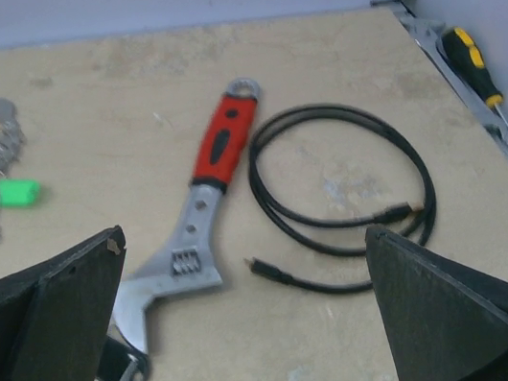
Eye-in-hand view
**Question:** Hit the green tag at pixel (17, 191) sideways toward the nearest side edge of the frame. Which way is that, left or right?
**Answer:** Left

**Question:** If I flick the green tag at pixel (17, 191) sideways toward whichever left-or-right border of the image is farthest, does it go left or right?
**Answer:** Right

